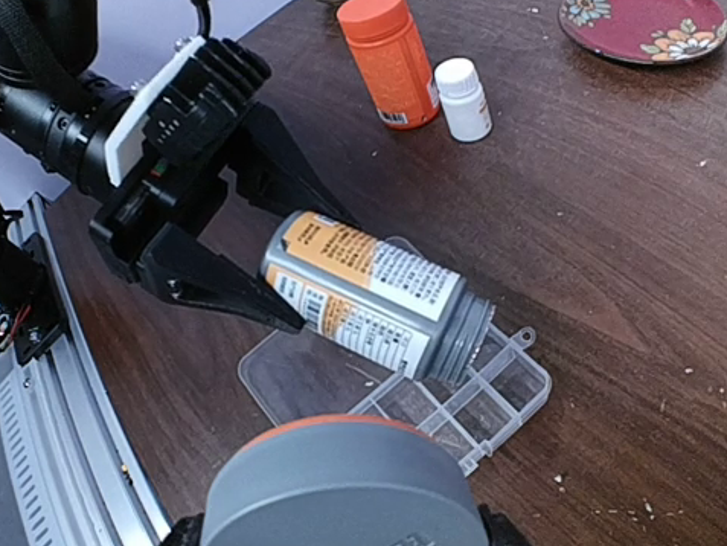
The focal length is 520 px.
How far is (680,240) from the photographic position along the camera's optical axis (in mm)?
275

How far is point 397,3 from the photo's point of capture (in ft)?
1.079

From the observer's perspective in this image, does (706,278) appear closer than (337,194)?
Yes

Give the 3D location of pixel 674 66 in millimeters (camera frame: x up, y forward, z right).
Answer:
(168, 352, 259)

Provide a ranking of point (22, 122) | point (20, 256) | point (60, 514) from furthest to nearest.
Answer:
point (20, 256), point (60, 514), point (22, 122)

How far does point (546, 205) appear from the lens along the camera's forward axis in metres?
0.325

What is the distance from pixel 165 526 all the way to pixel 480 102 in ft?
1.186

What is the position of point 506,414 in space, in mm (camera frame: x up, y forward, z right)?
(-74, 258, 76)

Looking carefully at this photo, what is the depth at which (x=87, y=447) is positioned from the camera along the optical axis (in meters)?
0.341

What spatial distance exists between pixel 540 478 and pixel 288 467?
204mm

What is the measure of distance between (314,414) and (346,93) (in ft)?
1.015

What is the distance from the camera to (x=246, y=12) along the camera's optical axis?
688mm

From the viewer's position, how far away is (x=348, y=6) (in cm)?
35.1

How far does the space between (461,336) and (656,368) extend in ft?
0.395

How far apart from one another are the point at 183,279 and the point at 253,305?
0.033 m

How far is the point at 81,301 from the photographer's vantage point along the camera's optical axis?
443mm

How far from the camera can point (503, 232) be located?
1.067ft

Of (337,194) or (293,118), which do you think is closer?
(337,194)

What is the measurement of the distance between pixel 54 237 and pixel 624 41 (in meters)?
0.630

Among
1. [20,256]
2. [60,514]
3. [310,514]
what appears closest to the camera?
[310,514]

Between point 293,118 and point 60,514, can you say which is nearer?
point 60,514

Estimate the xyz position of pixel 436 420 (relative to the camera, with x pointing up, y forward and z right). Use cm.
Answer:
(-7.9, 26.9, 4.0)

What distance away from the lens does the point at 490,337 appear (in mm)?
281
